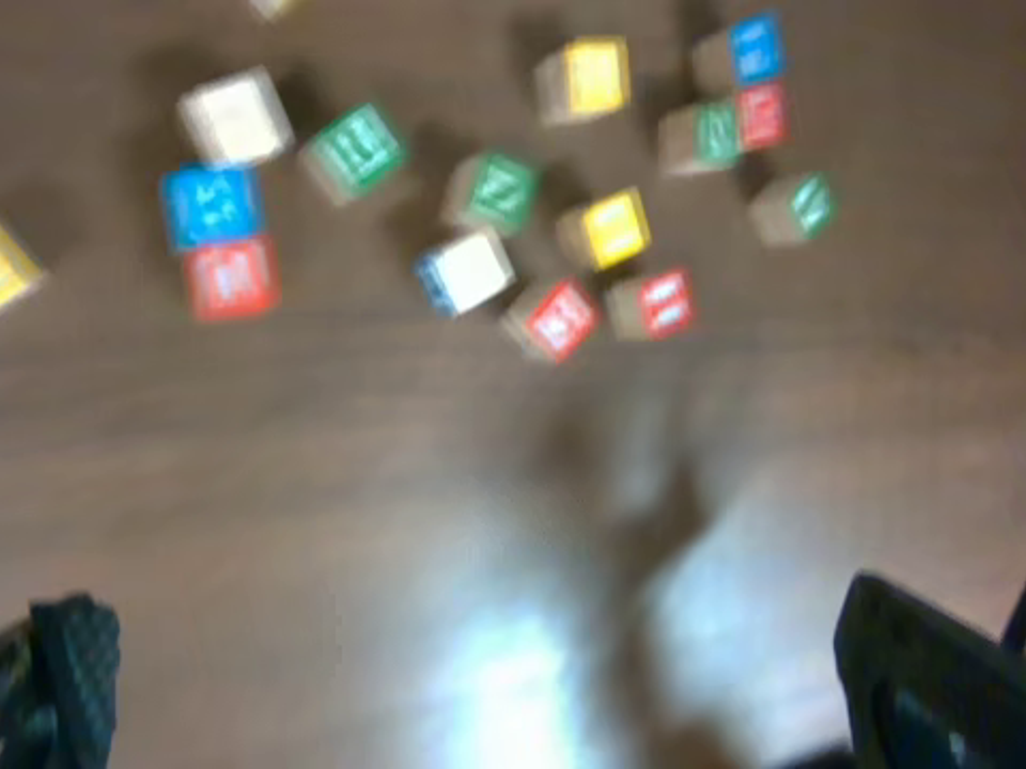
Could you estimate how far the pale yellow-edged cube at (603, 227) is from the camera?
(a) 20.9 inches (b) 14.3 inches
b
depth of the red cube at (231, 280)
(a) 11.6 inches (b) 39.7 inches (c) 73.4 inches (d) 21.5 inches
a
i wonder if the pale yellow-edged cube at (603, 227) is wider than 1 inch
(a) No (b) Yes
b
I want to know how far the green cube at (492, 189) is from the camera.
(a) 6.2 inches (b) 13.2 inches (c) 2.9 inches (d) 28.2 inches
b
1 inch: is the red cube at (231, 280) wider than that?
(a) No (b) Yes
b
Grasp planning: width of the green cube at (492, 189)?
(a) 1.6 inches (b) 3.5 inches
a
